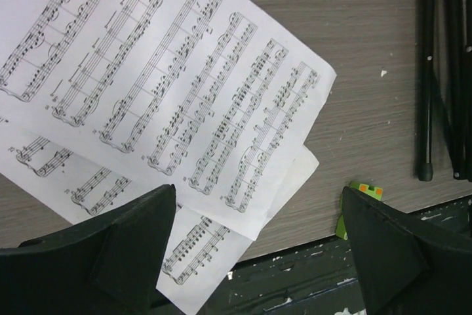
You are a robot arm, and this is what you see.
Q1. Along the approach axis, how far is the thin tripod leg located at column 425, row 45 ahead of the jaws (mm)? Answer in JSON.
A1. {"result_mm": 262}

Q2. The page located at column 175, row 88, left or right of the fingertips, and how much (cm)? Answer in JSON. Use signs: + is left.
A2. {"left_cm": 8.1}

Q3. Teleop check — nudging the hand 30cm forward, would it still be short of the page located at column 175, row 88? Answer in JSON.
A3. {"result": false}

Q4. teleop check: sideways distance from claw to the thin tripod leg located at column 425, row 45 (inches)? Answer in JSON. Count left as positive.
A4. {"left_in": -8.4}

